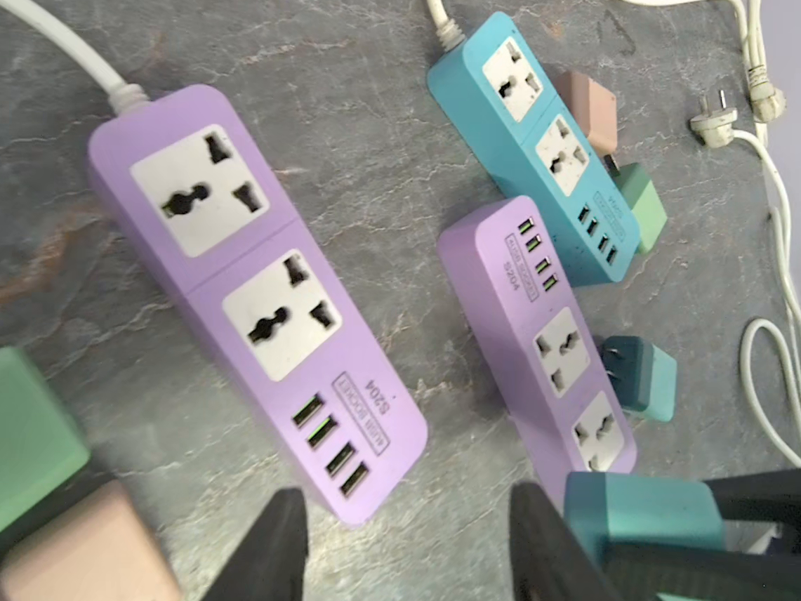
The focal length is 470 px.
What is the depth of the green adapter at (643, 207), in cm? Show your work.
Real span ≈ 5.3 cm
Edge pixels: (630, 163), (655, 244)
Span in the image = √((655 − 630)² + (244 − 163)²) = 85 px
Depth = focal length × real span / span in the image = 470 × 5.3 / 85 = 29.3 cm
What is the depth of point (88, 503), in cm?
14.4
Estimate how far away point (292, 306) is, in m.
0.17
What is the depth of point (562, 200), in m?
0.26
